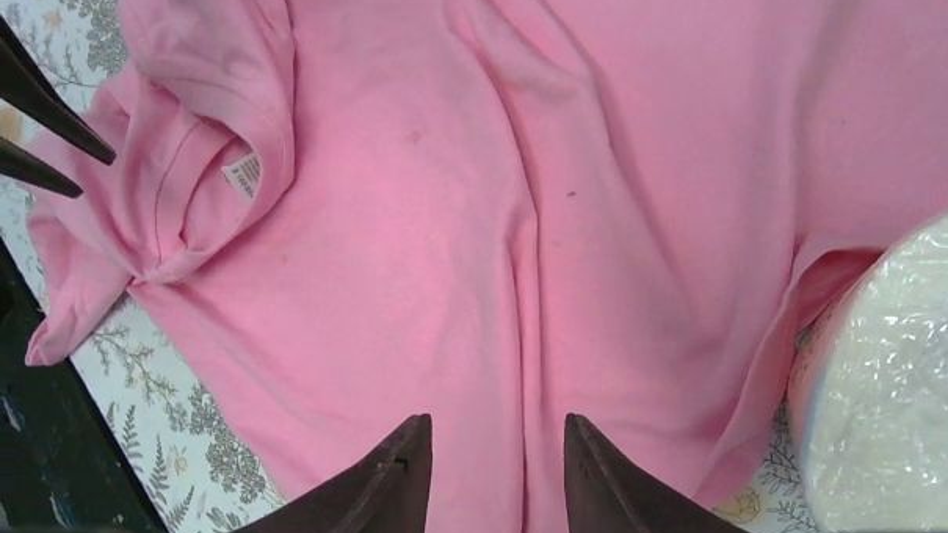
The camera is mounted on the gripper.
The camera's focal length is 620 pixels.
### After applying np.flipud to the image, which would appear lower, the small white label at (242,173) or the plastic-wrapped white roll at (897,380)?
the small white label

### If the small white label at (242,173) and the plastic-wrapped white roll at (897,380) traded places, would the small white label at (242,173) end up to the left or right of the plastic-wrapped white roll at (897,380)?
right

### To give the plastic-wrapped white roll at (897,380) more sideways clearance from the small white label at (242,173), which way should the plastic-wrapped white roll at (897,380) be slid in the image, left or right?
right

